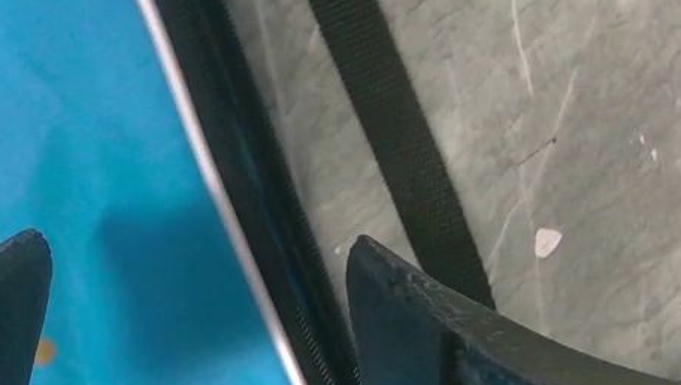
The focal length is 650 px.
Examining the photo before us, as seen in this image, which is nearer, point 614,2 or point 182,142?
point 182,142

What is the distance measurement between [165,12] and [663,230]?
17.9 cm

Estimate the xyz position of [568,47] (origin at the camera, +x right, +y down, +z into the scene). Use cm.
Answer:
(6.9, -4.5, 21.2)

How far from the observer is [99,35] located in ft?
0.488

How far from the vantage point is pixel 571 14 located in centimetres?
21.0

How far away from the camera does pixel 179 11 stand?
15.3 centimetres

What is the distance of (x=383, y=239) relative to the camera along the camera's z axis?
219 mm

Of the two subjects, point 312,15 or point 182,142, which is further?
point 312,15

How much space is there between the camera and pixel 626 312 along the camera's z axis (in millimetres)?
241

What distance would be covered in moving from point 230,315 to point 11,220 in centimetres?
6.4

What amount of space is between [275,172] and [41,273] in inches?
3.40

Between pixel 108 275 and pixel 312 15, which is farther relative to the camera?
pixel 312 15

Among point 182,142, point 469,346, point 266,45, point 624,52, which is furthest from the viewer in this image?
point 624,52

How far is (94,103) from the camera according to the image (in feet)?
0.503

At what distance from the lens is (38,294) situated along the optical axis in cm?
13.1

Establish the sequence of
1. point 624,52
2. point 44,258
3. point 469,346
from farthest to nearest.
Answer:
point 624,52 > point 44,258 > point 469,346

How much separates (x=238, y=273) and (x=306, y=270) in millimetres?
45

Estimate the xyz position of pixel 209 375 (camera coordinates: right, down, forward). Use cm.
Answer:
(-3.6, 5.1, 17.7)

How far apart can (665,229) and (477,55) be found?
3.47 inches

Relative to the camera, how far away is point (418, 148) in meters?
0.212

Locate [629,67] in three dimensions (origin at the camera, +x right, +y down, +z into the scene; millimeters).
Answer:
(88, -39, 218)

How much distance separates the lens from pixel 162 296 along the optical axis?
169mm

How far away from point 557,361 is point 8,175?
0.137 meters
